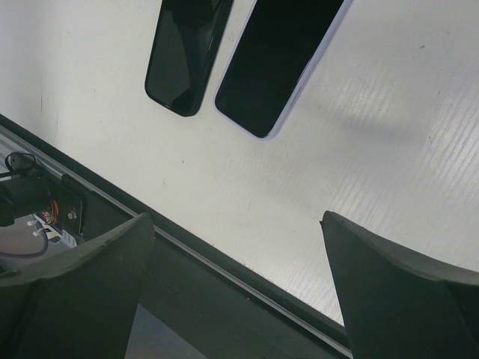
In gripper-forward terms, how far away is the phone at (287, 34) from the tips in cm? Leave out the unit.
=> 17.3
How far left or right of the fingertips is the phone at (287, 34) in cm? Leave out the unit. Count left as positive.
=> -4.1
